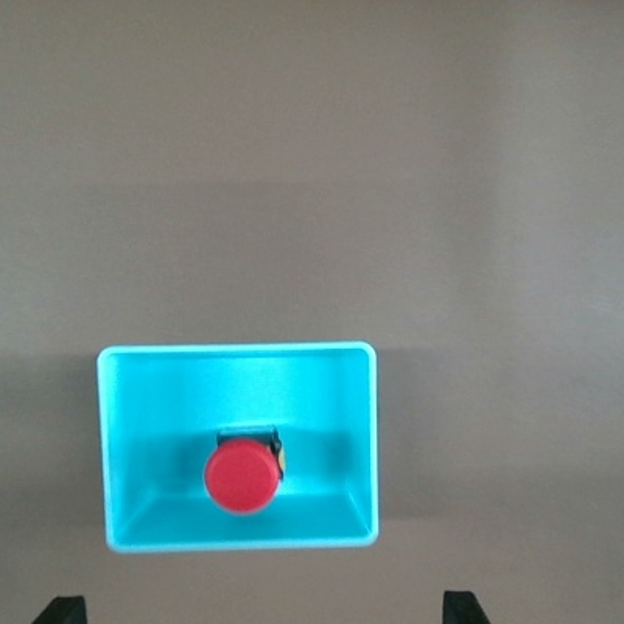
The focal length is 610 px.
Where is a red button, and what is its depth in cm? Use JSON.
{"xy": [241, 470], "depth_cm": 30.4}
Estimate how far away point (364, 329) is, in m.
0.381
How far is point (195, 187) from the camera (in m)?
0.370
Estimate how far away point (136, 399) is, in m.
0.353
